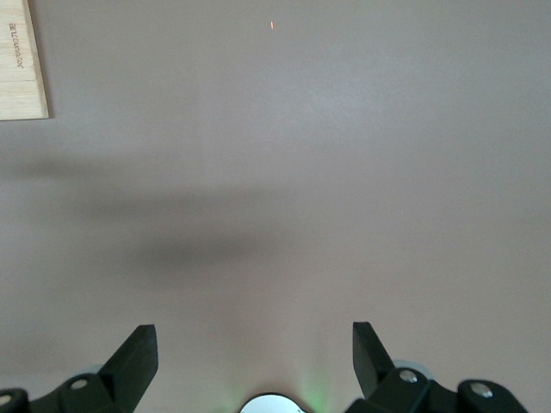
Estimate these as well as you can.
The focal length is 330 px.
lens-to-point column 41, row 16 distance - 572 mm
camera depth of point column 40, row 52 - 583 mm
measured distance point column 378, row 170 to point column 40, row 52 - 642 mm
